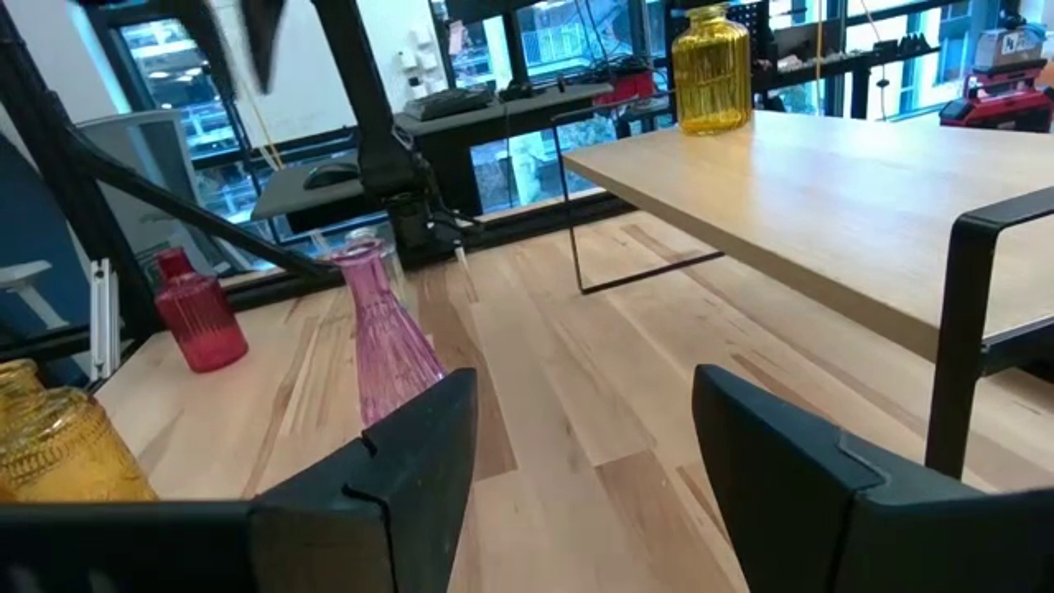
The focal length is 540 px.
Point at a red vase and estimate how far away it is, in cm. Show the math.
Position in the image: (191, 298)
Endpoints: (166, 251), (223, 366)
Size in pixels = sqrt((223 - 166)^2 + (366 - 251)^2) = 128 px
Real size: about 12.9 cm
Distance = focal length * real size / size in pixels = 540 * 12.9 / 128 = 54.4 cm
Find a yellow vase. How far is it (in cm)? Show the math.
Position in the image: (712, 46)
Endpoints: (674, 71), (748, 67)
Size in pixels = sqrt((748 - 674)^2 + (71 - 67)^2) = 74 px
Real size: about 5.9 cm
Distance = focal length * real size / size in pixels = 540 * 5.9 / 74 = 43.1 cm
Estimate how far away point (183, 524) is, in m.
0.035
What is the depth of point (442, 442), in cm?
7.8
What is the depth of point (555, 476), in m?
0.330
